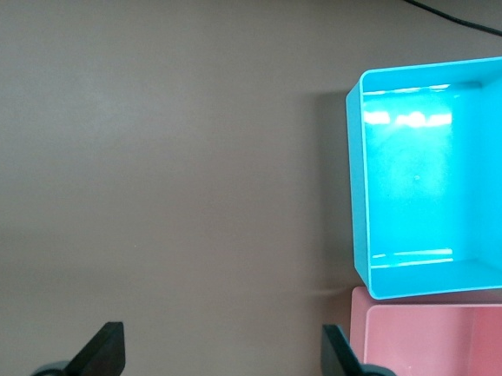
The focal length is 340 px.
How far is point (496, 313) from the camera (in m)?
0.539
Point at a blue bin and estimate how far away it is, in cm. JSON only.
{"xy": [435, 130], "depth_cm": 54.3}
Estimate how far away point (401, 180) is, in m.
0.555
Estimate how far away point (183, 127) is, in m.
0.545
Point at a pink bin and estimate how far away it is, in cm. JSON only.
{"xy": [459, 339], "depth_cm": 59.1}
